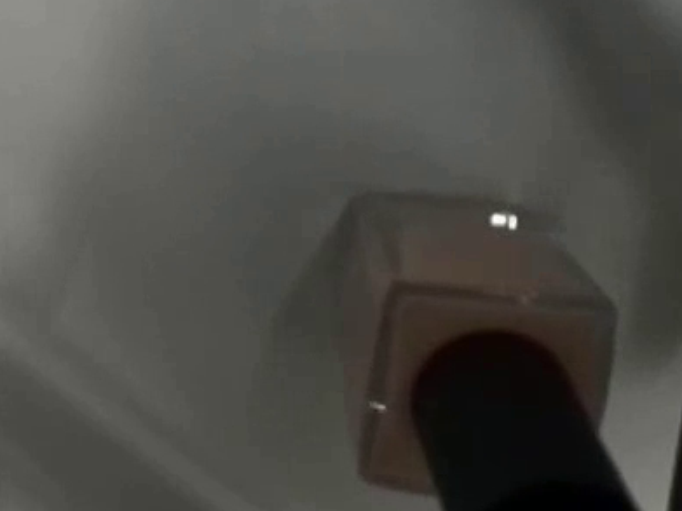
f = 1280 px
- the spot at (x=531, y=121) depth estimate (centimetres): 18.7
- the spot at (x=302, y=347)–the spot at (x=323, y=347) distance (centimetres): 0.3
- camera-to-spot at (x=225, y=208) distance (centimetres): 18.7
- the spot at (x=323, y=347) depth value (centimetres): 19.4
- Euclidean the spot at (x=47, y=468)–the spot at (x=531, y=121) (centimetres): 8.8
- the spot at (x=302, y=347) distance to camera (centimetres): 19.4
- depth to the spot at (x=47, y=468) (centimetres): 19.2
